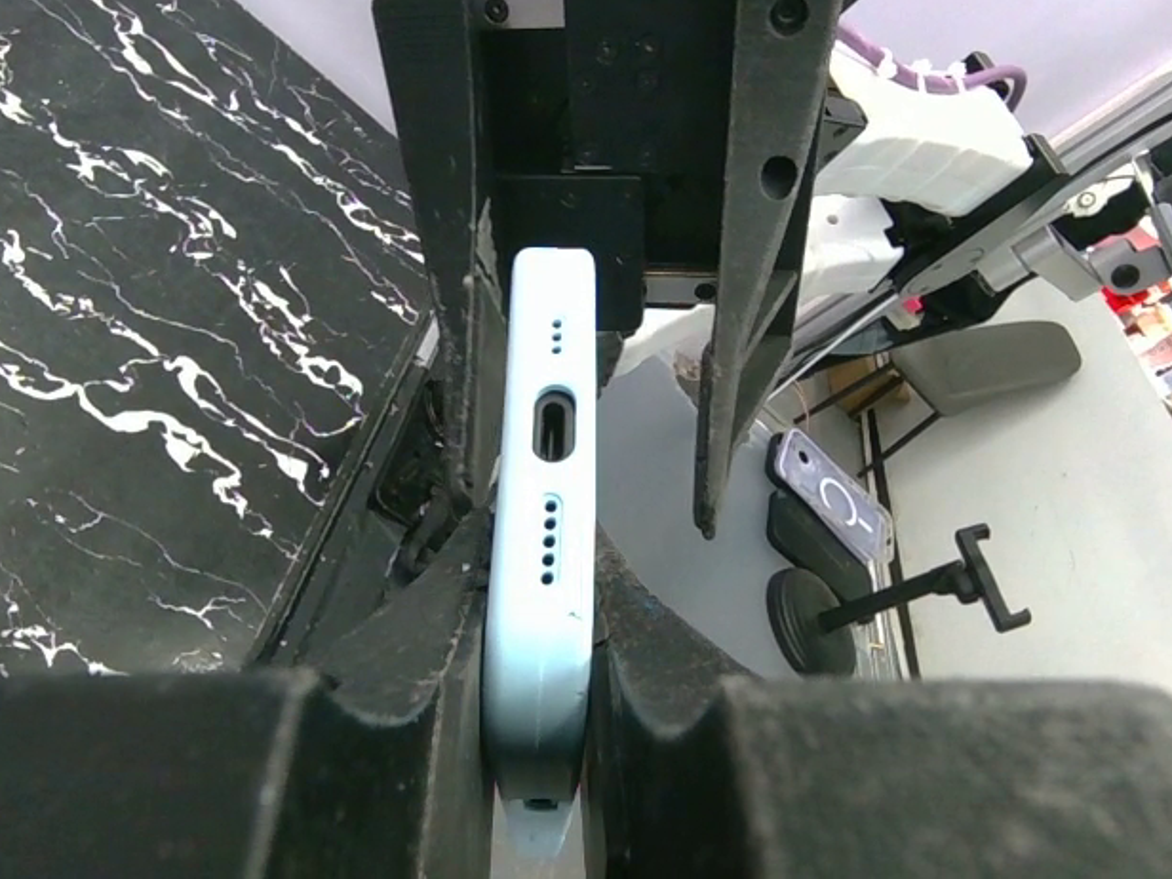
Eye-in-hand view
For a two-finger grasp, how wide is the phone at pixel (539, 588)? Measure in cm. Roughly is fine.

Approximately 1 cm.

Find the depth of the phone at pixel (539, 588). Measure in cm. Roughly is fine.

Approximately 9 cm.

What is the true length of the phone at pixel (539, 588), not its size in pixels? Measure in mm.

Approximately 72 mm.

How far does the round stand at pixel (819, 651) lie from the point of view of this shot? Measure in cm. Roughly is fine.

Approximately 72 cm.

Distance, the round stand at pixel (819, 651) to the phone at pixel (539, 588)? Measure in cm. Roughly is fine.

Approximately 70 cm.

